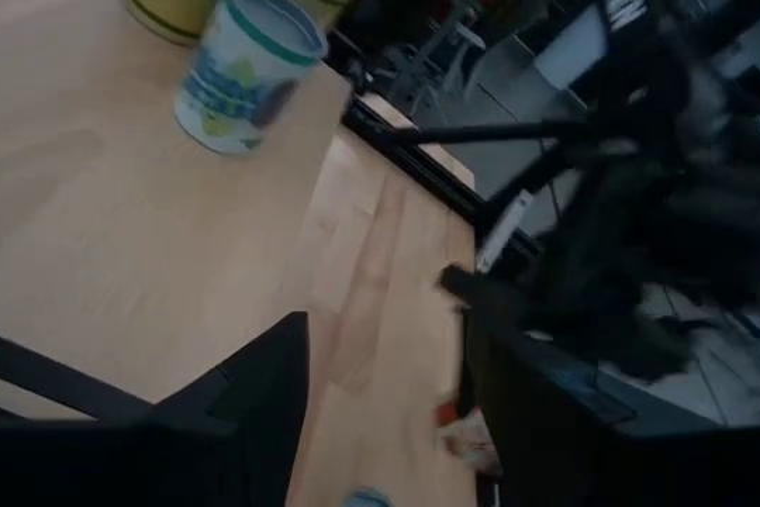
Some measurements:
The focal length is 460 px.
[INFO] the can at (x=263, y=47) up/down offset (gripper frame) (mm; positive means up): 78
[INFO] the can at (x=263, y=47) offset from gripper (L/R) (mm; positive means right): -58
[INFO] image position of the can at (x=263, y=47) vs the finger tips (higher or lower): higher
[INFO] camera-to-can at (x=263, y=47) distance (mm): 240
